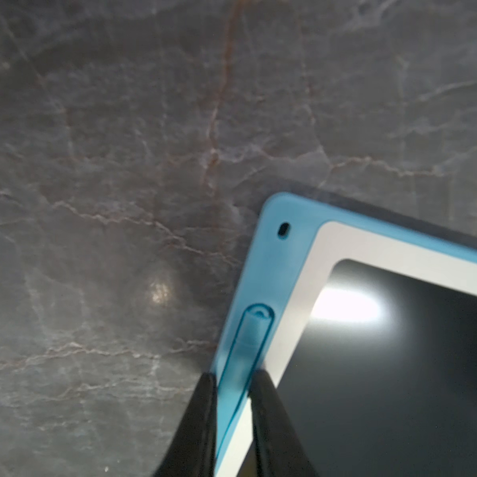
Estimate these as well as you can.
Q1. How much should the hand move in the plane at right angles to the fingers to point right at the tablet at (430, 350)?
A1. Right by 66 millimetres and up by 17 millimetres

